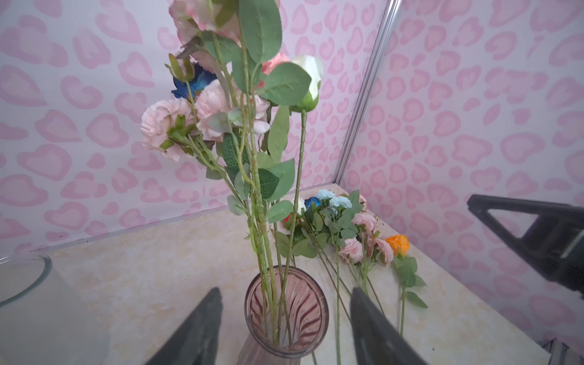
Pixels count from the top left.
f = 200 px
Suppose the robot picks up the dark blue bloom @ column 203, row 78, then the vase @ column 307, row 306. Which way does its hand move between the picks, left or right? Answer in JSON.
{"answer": "right"}

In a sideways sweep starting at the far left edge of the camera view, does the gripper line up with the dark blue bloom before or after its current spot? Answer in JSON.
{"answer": "before"}

